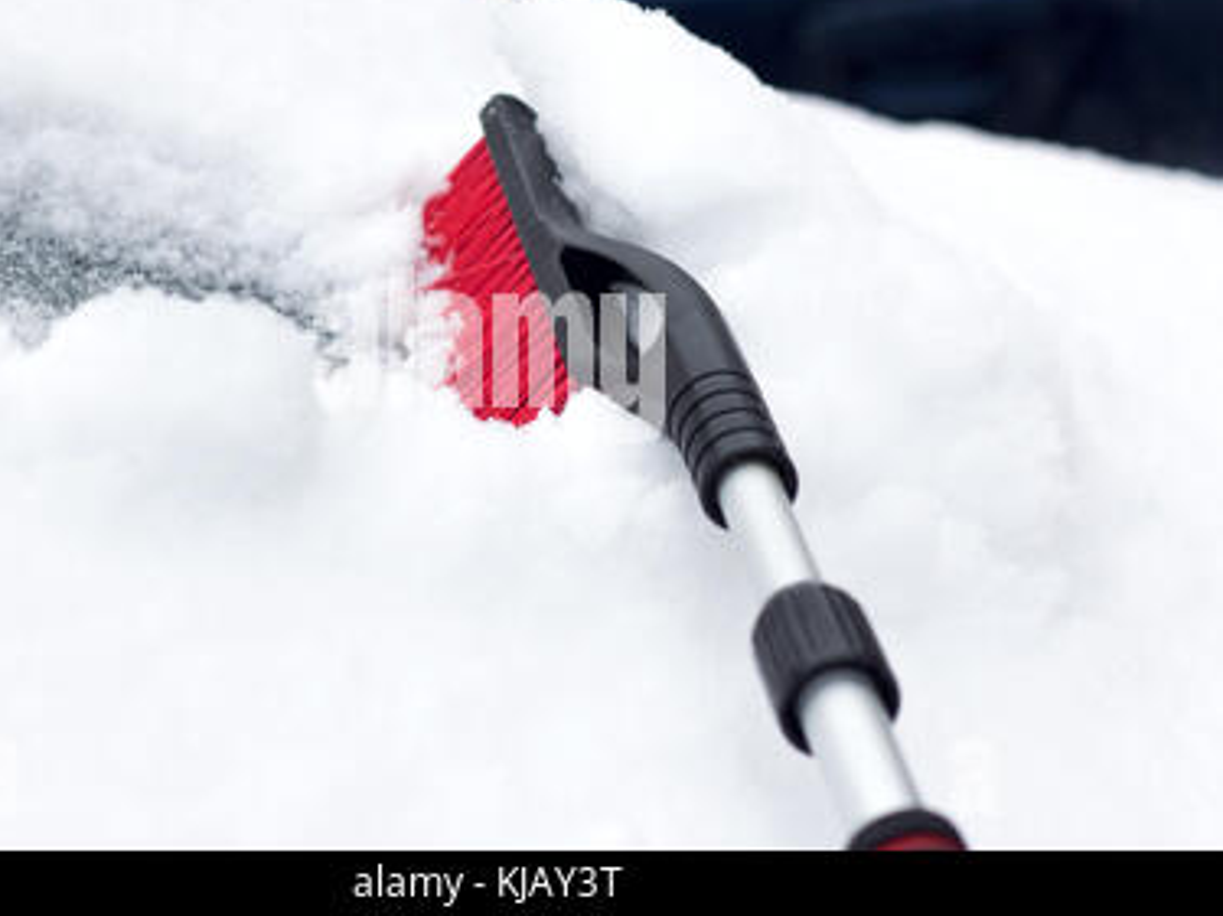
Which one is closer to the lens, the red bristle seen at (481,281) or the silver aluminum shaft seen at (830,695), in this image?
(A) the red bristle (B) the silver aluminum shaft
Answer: (B) the silver aluminum shaft
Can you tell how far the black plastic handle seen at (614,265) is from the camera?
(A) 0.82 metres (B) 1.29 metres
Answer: (B) 1.29 metres
